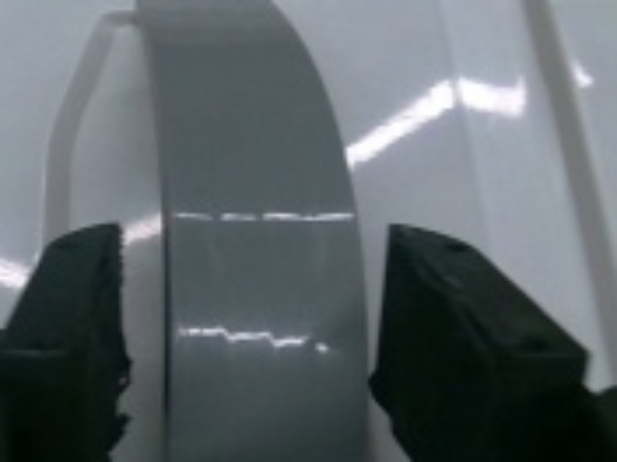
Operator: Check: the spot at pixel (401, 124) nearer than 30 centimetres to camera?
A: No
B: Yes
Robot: B
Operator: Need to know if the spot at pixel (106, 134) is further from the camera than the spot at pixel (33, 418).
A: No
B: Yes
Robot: B
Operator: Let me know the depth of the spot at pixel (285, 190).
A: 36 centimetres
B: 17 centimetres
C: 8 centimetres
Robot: C
